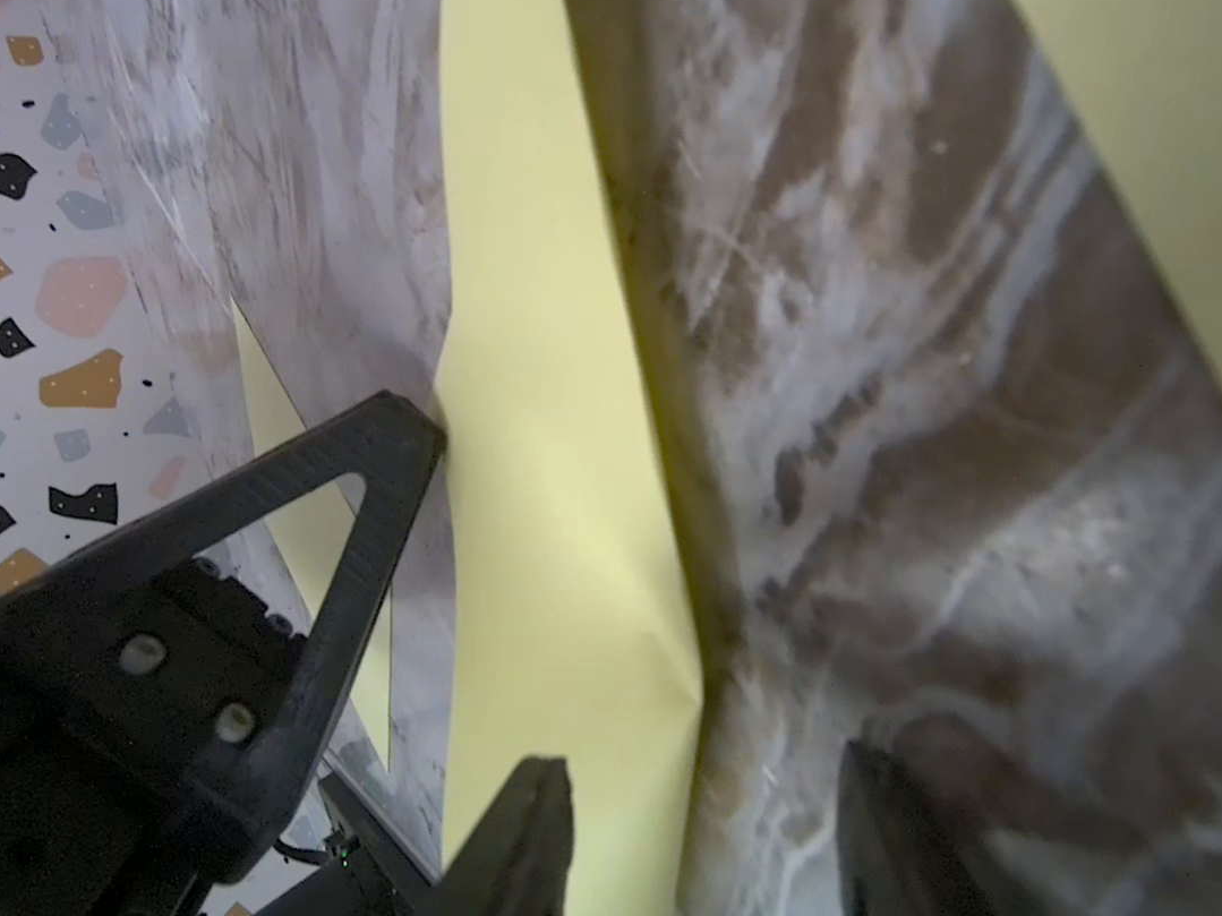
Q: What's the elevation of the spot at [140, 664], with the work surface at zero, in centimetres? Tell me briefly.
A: Relative to the work surface, the height of the spot at [140, 664] is 6.3 centimetres.
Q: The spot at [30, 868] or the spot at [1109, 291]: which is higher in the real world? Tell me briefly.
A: Of the spot at [30, 868] and the spot at [1109, 291], the spot at [30, 868] is higher.
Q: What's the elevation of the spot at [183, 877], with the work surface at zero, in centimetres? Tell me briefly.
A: Measured up from the work surface, the spot at [183, 877] is at 6.8 centimetres.
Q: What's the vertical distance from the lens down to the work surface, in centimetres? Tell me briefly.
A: The lens's height over the work surface is 6.1 centimetres.
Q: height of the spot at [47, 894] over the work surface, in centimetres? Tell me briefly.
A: Measured up from the work surface, the spot at [47, 894] is at 8.4 centimetres.
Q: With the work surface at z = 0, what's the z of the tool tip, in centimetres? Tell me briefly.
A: To bring its tips level with the work surface, the hand must descend 1.5 centimetres.
